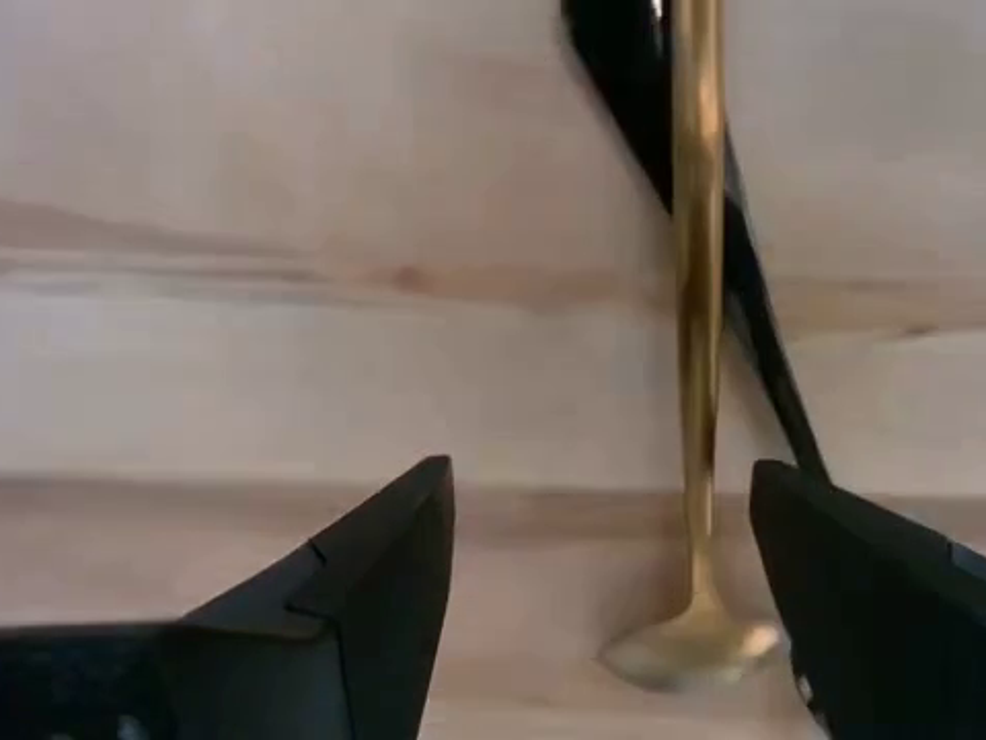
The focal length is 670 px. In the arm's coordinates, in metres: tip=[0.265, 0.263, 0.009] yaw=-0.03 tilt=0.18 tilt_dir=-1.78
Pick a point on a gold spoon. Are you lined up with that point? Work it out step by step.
Gold spoon: at (697, 371)
Going straight down, the gripper lands at: (617, 426)
Offset right in the picture ≈ 0.014 m
Offset up in the picture ≈ 0.012 m
Picture right, in the arm's axes = (cos(yaw), sin(yaw)) = (cos(-0.03), sin(-0.03)) = (1.000, -0.030)
Picture up, in the arm's axes = (-sin(yaw), cos(yaw)) = (0.030, 1.000)
Move = offset right × picture right + offset up × picture up = 0.014 × (1.000, -0.030) + 0.012 × (0.030, 1.000) = (0.014, 0.012) m
New position = tip + move = (0.265, 0.263) + (0.014, 0.012) = (0.279, 0.275) m
Length of the move = √(0.014² + 0.012²) = 0.018 m
Lined up (within 0.02 m)? 0.018 < 0.02, so yes
